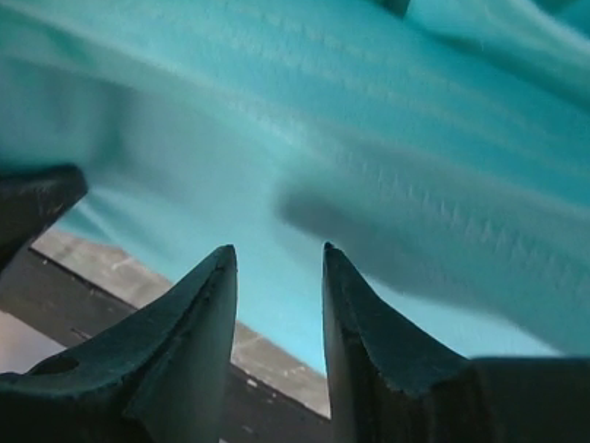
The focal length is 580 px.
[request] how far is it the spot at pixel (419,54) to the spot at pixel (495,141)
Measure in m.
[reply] 0.023m
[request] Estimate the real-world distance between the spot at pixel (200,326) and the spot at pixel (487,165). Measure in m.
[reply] 0.064m
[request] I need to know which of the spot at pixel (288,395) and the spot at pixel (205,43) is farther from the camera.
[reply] the spot at pixel (288,395)
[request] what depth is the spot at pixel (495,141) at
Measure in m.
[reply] 0.112m
